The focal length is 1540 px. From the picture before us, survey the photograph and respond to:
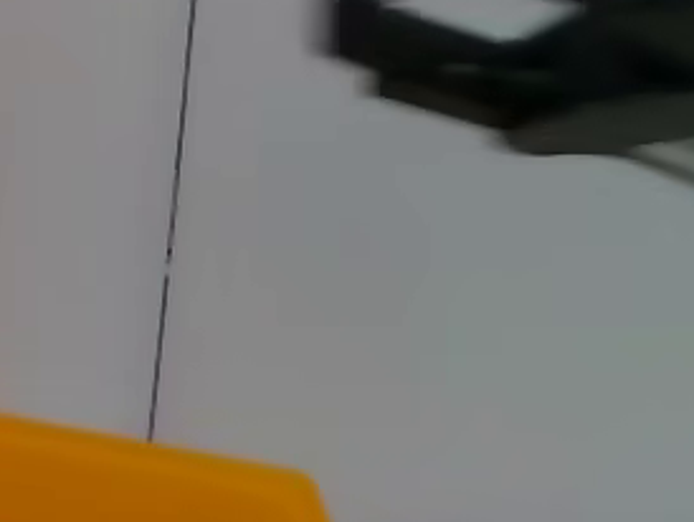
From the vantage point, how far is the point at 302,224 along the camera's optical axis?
86.4cm

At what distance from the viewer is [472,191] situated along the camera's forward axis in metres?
0.83

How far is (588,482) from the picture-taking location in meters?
0.82

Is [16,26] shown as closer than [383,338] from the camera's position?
Yes

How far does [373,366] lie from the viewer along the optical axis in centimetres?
85.3

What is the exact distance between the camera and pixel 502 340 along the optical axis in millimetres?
830

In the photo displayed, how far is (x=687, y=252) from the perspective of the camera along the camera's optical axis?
0.80 m

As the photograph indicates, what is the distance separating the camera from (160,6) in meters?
0.86

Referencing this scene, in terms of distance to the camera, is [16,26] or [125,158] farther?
[125,158]

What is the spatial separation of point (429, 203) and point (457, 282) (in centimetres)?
4.6

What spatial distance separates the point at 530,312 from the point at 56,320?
245 mm

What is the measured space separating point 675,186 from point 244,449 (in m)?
0.28

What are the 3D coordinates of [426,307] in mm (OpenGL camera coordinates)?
(43, -26, -843)

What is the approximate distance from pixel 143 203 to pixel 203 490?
1.129 feet

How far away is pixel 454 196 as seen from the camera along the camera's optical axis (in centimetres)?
83.7

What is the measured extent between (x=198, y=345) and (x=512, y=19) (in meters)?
0.26

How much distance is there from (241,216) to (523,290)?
16.6 cm

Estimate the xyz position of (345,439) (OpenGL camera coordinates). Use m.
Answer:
(-0.001, -0.099, -0.859)

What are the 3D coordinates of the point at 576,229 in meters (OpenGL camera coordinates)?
(0.122, 0.017, -0.817)

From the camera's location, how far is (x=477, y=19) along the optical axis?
0.83 meters
